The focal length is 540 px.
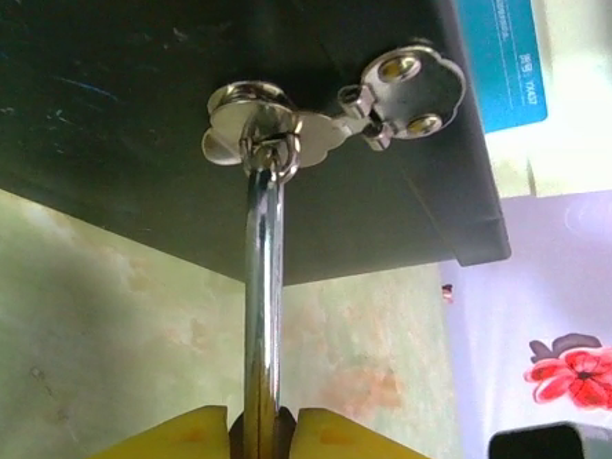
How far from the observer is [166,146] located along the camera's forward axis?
89 millimetres

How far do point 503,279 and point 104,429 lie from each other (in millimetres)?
669

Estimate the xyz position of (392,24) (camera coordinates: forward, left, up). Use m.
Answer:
(0.063, -0.010, 0.023)

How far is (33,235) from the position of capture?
0.10 metres

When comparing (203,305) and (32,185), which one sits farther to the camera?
(203,305)

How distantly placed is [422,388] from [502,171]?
19.2cm

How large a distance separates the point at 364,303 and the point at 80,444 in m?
0.24

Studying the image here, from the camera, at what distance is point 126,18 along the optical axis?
0.198 feet

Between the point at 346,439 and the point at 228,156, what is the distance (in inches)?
1.82

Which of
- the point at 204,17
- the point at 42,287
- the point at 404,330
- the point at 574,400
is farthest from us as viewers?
the point at 574,400

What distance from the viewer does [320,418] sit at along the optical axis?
0.09 meters

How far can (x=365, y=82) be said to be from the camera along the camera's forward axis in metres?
0.07

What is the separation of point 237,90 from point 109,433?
8.4 cm

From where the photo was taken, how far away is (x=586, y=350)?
0.65 m

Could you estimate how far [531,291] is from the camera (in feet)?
2.28

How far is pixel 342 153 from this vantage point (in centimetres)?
9.4

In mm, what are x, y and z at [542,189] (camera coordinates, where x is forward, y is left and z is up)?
(352, -146, 25)

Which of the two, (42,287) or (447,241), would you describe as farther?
(447,241)

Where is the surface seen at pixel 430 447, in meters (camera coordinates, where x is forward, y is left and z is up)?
(0.438, -0.099, -0.173)

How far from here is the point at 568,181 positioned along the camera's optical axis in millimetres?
343

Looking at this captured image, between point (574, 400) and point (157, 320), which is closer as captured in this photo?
point (157, 320)

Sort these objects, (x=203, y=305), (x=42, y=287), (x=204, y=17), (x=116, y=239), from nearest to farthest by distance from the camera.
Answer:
(x=204, y=17) < (x=42, y=287) < (x=116, y=239) < (x=203, y=305)
